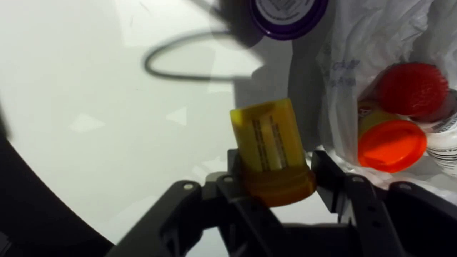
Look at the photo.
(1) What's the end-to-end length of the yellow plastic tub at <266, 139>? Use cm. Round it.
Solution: 6 cm
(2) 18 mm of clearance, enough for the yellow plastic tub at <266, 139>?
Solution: no
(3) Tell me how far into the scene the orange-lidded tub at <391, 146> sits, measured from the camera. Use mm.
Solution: 210 mm
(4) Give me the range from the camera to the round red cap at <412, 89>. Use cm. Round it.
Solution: 21 cm
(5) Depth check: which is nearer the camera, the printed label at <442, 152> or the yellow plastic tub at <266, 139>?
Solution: the yellow plastic tub
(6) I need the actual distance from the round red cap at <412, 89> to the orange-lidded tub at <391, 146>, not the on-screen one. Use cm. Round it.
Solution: 5 cm
